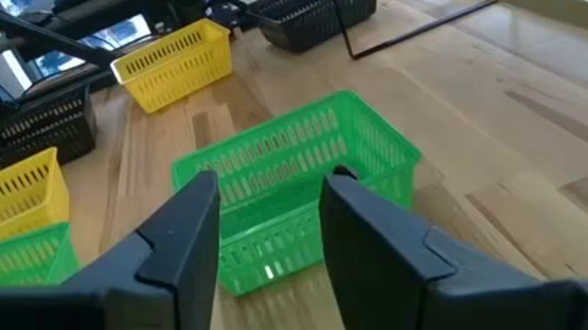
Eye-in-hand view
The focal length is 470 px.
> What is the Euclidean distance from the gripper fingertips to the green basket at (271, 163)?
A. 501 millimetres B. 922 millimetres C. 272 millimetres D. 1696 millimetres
C
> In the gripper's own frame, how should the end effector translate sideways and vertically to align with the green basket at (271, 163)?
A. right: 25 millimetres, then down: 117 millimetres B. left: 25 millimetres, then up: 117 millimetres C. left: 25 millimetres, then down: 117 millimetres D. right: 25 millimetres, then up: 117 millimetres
A
